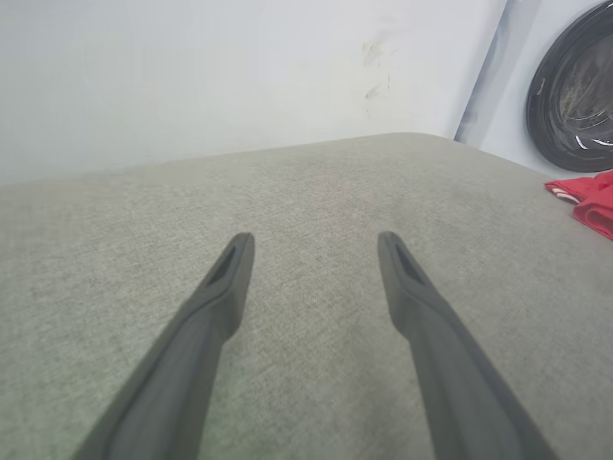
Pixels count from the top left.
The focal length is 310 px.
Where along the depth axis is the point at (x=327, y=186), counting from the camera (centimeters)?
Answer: 29.0 cm.
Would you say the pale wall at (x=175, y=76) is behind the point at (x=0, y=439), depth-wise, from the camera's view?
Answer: Yep.
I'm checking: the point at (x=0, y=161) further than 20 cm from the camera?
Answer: Yep.
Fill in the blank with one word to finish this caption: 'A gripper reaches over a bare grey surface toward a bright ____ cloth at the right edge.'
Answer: Red
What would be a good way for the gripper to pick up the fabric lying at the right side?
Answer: Pinch a raised fold and lift gently
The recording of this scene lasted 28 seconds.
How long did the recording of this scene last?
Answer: 28 seconds
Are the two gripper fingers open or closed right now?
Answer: Open, with nothing between them
